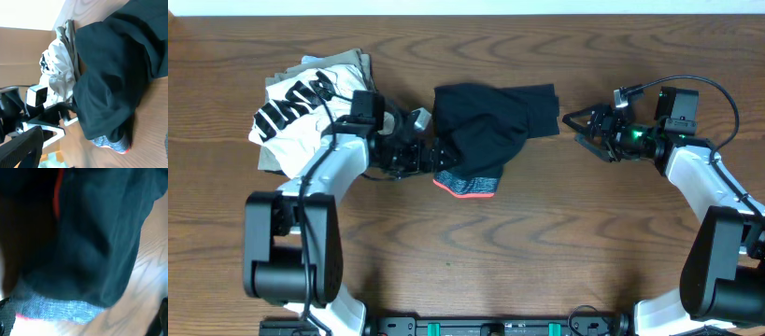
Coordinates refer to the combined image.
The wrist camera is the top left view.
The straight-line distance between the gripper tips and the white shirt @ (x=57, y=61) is 44 centimeters.
